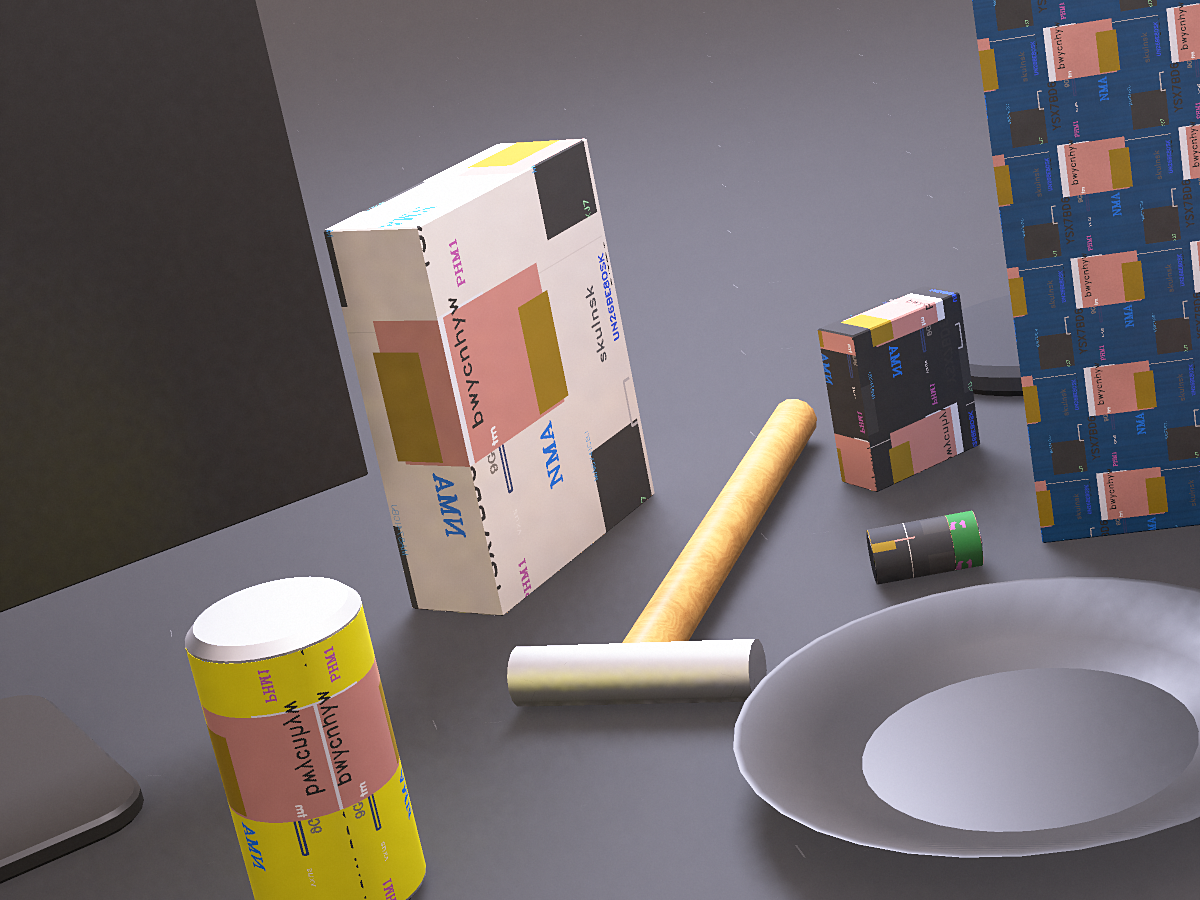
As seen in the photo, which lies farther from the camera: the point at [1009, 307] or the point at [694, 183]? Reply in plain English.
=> the point at [694, 183]
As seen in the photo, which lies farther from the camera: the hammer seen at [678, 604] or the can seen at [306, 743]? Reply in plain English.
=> the hammer
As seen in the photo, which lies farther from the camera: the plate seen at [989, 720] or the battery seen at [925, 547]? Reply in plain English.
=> the battery
